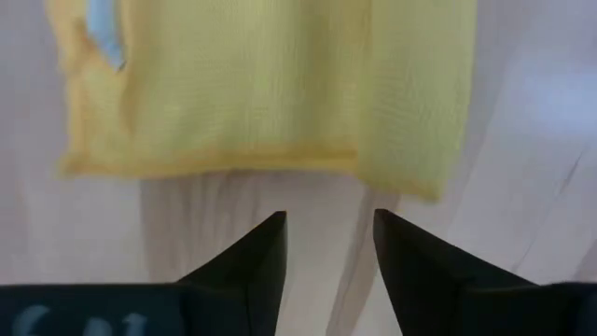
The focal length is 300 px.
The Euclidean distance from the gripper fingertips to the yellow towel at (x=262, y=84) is 5.6 centimeters.
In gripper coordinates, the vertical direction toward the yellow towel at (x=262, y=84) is up.
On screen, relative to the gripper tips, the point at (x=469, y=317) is lower.
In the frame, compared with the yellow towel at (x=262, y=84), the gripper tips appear lower.
